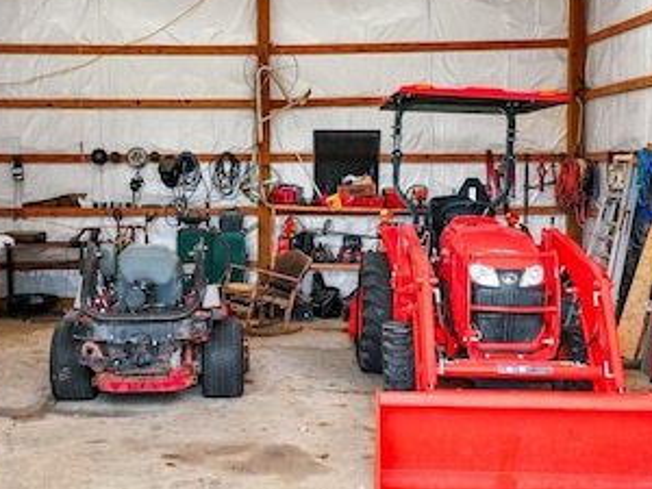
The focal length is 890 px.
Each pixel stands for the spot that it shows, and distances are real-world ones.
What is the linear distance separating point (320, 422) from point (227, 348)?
79 cm

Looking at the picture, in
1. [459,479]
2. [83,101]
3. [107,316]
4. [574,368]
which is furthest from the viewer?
[83,101]

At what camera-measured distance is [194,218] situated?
8133 millimetres

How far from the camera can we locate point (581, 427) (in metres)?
3.69

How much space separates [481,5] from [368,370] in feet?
14.7

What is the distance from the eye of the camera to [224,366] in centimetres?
549

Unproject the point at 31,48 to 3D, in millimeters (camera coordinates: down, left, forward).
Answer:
(-1964, 2957, 8773)

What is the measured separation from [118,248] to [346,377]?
5.84ft

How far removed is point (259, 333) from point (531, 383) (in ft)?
10.9

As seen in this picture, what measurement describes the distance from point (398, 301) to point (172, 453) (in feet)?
5.40

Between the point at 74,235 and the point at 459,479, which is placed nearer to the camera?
the point at 459,479

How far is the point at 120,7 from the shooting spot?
29.0ft

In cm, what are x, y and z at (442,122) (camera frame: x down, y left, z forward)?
(-122, -116, 900)

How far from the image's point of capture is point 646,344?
6386mm

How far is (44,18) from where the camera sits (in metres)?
8.80

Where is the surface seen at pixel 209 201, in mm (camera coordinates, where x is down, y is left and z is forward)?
(-440, 1172, 8925)

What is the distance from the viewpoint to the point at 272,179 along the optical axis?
354 inches

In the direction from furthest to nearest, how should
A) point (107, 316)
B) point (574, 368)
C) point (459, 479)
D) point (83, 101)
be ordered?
point (83, 101)
point (107, 316)
point (574, 368)
point (459, 479)

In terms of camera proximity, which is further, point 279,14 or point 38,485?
point 279,14

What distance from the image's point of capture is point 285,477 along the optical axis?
4.19 m

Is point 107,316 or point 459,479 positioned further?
point 107,316

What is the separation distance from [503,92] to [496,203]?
2.50ft

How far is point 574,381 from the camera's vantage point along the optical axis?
4908 mm
